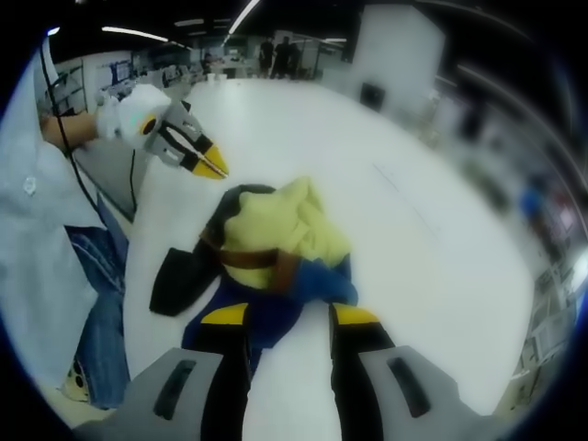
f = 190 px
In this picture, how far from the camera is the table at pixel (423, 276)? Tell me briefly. Estimated at 0.263 meters.
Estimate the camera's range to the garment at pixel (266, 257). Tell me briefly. Close to 0.184 meters.
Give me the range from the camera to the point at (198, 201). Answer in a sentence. That's 0.309 meters.
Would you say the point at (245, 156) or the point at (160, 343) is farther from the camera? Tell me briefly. The point at (245, 156).
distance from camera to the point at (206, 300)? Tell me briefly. 0.203 meters from the camera.
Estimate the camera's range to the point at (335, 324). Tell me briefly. Roughly 0.078 meters.
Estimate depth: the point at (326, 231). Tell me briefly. Depth: 0.217 meters.
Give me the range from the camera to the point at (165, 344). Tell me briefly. About 0.154 meters.
